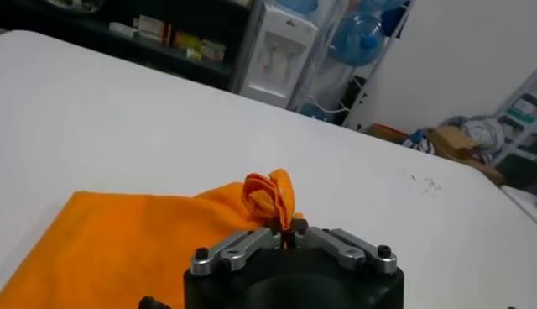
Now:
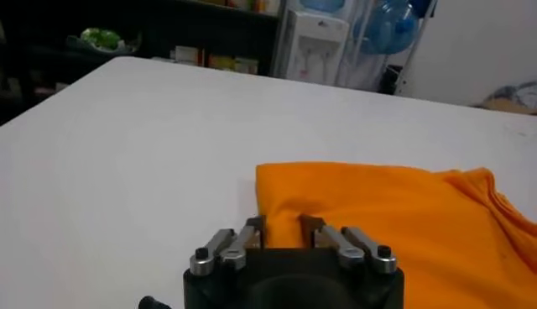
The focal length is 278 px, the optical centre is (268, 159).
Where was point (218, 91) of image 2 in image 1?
[114, 90]
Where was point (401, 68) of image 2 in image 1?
[365, 81]
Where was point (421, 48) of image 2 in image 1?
[388, 65]
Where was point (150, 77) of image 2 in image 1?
[41, 62]
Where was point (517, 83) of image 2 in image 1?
[469, 114]
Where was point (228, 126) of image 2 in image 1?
[93, 135]
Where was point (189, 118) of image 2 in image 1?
[52, 121]
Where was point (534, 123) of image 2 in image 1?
[435, 166]
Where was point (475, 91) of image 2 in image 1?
[431, 115]
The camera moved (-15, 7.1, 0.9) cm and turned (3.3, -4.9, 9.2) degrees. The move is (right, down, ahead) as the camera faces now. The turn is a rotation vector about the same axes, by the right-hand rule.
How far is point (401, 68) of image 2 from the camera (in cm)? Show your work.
Match in image 1: (365, 81)
Lens distortion: small
Without the rotation = (365, 81) rotated by (-3.3, 4.9, -9.2) degrees = (378, 79)
Shift in x = 378 - 401 = -23 px
Pixels from centre = 378 - 268 = 110 px
Depth = (focal length * move right - pixels from centre * move ahead) / shift = (278 * (-15) - 110 * 0.9) / (-23) = (-4170 - 99) / (-23) = -4269 / (-23) = 185.6 cm
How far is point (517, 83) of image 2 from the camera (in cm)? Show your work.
Match in image 1: (469, 114)
Lens distortion: small
Without the rotation = (469, 114) rotated by (-3.3, 4.9, -9.2) degrees = (496, 93)
Shift in x = 496 - 517 = -21 px
Pixels from centre = 496 - 268 = 228 px
Depth = (focal length * move right - pixels from centre * move ahead) / shift = (278 * (-15) - 228 * 0.9) / (-21) = (-4170 - 205.2) / (-21) = -4375.2 / (-21) = 208.3 cm
